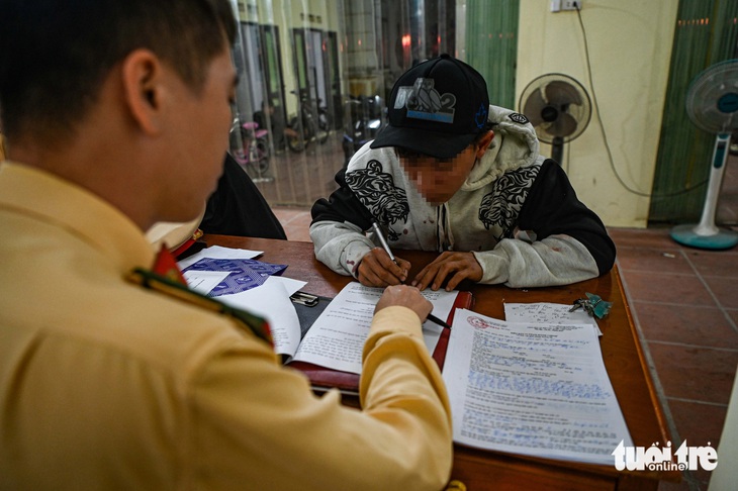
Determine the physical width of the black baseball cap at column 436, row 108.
6 inches.
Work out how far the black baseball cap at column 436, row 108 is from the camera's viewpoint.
40 inches.
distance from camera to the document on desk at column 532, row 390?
30 inches.
